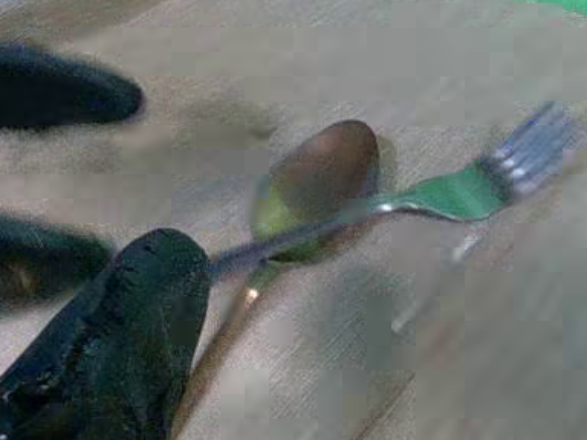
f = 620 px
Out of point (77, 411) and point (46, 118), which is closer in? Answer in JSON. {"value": "point (77, 411)"}
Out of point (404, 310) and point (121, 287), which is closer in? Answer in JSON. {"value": "point (121, 287)"}
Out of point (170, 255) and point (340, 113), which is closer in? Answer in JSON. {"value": "point (170, 255)"}
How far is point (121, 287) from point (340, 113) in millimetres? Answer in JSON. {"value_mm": 208}
